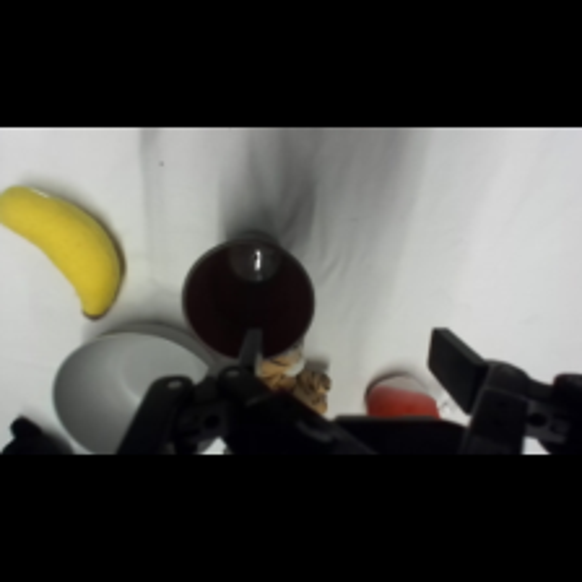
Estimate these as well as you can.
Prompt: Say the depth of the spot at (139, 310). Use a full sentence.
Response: The distance between the camera and the spot at (139, 310) comes out to 35 centimetres.

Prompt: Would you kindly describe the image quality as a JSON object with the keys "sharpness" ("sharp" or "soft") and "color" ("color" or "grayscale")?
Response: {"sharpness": "soft", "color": "color"}

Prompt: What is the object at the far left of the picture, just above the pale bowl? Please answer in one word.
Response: Banana

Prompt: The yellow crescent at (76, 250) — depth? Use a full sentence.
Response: Along the camera's viewing axis, the yellow crescent at (76, 250) is 29 centimetres out.

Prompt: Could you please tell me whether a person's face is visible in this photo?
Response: No, there is no person's face visible in the photo.

